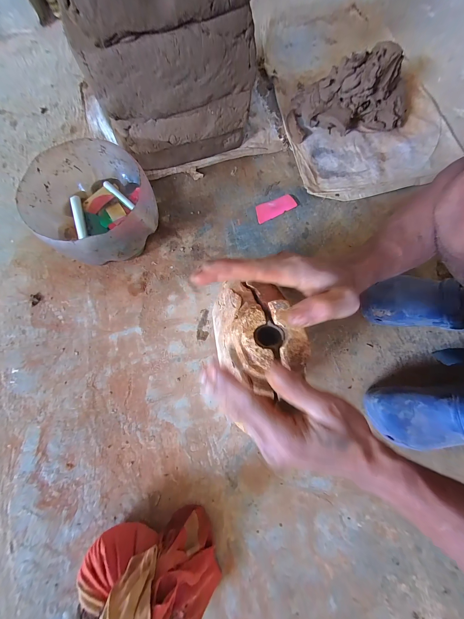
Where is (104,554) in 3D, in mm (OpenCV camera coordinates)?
(-194, 373, 317)

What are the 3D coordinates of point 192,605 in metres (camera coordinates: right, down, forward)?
(-0.059, 0.445, 0.312)

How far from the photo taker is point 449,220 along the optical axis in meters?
0.174

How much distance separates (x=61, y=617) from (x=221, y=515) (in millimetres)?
294

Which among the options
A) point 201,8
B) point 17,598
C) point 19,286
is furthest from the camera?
point 19,286

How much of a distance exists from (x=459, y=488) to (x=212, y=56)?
686 millimetres

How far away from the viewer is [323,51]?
66.9 cm

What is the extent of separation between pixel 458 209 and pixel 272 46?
90.0cm

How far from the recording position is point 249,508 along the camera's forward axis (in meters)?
0.383

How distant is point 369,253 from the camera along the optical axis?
0.253m

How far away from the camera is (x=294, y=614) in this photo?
34.9cm

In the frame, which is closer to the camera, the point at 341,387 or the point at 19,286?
the point at 341,387

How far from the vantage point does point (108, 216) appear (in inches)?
19.39

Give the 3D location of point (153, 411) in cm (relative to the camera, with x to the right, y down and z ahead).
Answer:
(-16.1, 20.8, 42.4)

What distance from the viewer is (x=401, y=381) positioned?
0.430 m

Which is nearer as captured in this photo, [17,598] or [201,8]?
[201,8]

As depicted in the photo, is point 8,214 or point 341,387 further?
point 8,214

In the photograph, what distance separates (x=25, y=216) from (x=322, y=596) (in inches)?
34.29

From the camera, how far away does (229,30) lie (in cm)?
34.4

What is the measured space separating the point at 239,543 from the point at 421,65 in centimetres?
129.7

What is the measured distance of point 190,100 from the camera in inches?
16.14

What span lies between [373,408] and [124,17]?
73.3 centimetres

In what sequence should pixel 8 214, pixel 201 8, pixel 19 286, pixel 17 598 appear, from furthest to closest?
1. pixel 8 214
2. pixel 19 286
3. pixel 17 598
4. pixel 201 8
